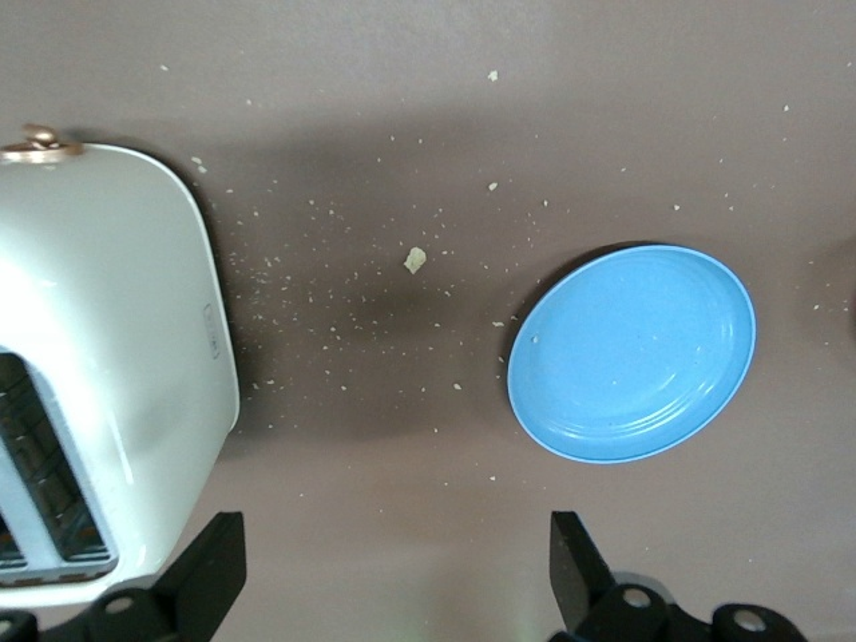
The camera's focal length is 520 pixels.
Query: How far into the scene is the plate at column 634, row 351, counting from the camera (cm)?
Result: 42
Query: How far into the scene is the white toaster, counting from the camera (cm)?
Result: 24
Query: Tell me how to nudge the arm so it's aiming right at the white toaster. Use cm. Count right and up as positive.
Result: [-13, 3]
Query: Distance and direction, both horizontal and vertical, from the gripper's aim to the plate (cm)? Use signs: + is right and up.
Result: [17, 2]
